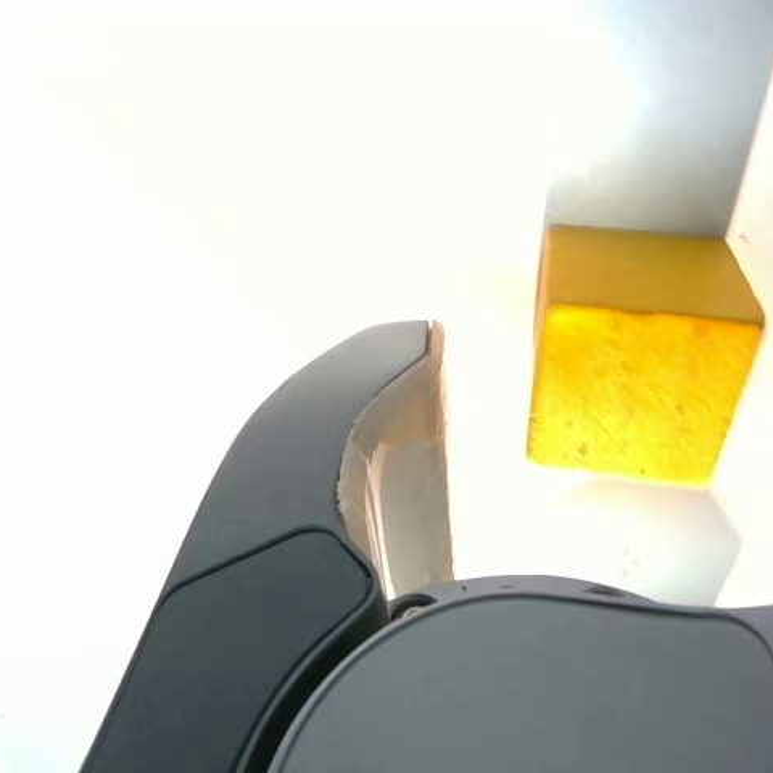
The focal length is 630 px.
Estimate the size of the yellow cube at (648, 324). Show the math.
Physical span ≈ 5.2 cm
Edges: (637, 475), (656, 235)
Apparent span = sqrt((656 - 637)^2 + (475 - 235)^2) = 241 px
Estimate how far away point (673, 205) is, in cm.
13.6
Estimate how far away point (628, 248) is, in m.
0.13
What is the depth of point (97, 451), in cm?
21.6
